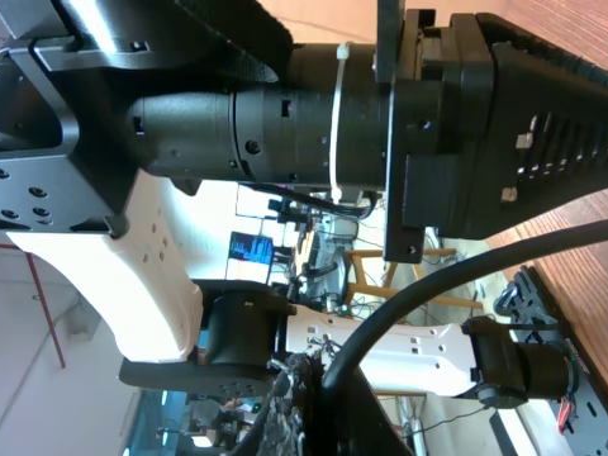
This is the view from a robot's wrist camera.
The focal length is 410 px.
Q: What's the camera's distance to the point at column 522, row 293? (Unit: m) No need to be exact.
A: 0.54m
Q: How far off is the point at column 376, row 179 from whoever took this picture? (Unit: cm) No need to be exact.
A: 15cm
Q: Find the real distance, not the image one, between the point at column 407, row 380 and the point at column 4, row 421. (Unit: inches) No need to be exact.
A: 156in
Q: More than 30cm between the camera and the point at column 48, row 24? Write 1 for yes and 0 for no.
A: 0
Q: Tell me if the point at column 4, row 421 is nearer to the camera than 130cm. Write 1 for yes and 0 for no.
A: 0
